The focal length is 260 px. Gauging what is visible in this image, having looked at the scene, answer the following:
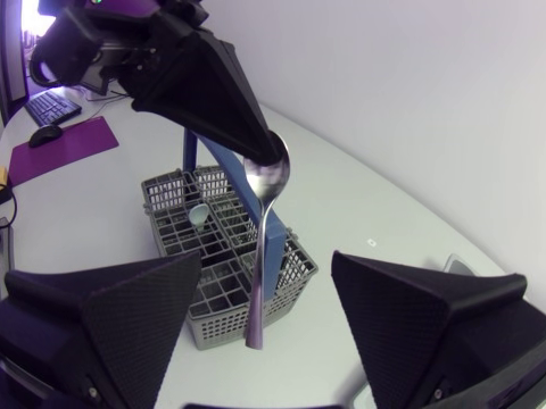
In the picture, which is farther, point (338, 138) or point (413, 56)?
point (338, 138)

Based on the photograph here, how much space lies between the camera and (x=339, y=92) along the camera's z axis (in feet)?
2.31

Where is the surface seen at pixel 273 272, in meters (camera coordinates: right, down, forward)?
(0.001, 0.057, 0.214)

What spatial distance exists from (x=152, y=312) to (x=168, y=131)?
0.70 metres

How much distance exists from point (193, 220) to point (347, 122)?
0.61 metres

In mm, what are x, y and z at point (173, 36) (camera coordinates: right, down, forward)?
(-43, -71, 88)

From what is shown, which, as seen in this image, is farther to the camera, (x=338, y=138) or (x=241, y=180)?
(x=338, y=138)

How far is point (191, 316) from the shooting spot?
209 mm

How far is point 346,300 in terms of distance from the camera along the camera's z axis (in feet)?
0.32

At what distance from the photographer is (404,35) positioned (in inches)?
19.29

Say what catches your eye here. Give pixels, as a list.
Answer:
- spoon [262, 227]

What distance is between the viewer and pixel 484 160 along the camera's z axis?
18.63 inches

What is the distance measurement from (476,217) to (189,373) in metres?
0.72

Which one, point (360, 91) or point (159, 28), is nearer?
point (159, 28)

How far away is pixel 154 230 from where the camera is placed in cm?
28.6

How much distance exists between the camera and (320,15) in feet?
2.04

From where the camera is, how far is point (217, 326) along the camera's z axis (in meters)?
0.24

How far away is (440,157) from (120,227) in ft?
2.44
